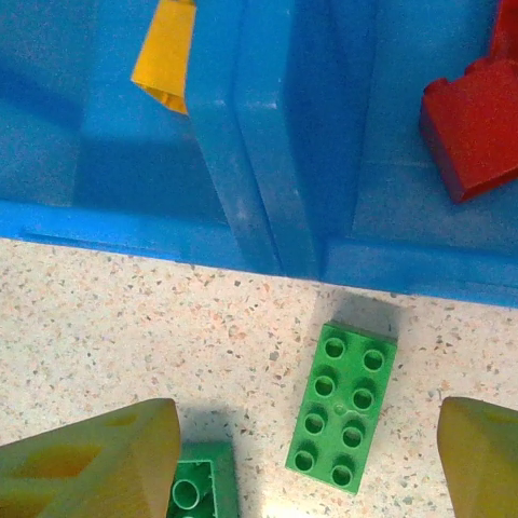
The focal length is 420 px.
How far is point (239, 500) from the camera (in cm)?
20.0
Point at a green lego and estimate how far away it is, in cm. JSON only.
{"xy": [354, 360], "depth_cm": 17.2}
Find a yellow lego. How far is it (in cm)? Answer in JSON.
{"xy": [160, 72], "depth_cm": 18.2}
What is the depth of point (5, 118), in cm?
18.9
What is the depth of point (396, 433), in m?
0.185
